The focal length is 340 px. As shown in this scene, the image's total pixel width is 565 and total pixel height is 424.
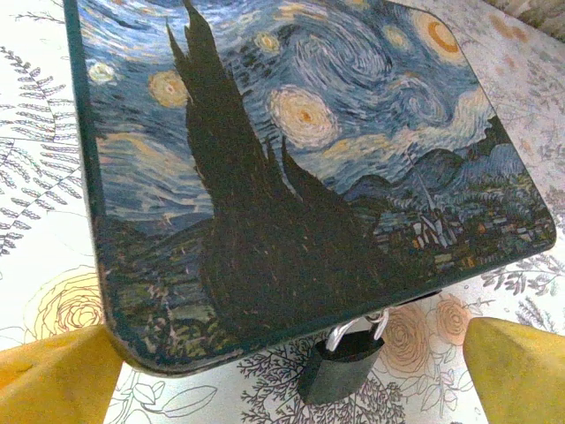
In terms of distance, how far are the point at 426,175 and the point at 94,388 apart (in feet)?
0.388

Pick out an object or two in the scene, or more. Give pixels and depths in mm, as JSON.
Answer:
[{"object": "blue starry-night box", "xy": [291, 159], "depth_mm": 98}, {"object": "padlock", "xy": [340, 367], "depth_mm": 130}]

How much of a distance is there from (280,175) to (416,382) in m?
0.143

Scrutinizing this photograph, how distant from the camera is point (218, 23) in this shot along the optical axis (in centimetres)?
10.7

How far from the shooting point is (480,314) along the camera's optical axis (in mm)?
213

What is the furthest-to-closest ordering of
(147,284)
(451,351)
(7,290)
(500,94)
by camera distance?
1. (500,94)
2. (451,351)
3. (7,290)
4. (147,284)

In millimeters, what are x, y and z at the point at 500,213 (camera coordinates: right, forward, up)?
(83, 132, 0)

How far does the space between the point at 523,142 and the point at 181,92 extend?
356mm

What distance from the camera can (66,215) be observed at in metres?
0.136

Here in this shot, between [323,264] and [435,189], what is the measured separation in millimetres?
58

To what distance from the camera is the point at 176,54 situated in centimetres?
9.5

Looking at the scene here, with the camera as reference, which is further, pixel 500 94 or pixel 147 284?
pixel 500 94

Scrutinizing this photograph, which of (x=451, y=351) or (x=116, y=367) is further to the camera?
(x=451, y=351)

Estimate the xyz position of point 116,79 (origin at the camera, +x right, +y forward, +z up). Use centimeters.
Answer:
(-4.2, 8.4, 3.3)

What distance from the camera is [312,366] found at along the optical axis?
13.4cm

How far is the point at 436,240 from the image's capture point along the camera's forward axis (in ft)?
0.363

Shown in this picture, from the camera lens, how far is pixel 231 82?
0.328 ft

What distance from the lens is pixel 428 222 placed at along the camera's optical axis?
0.368 feet
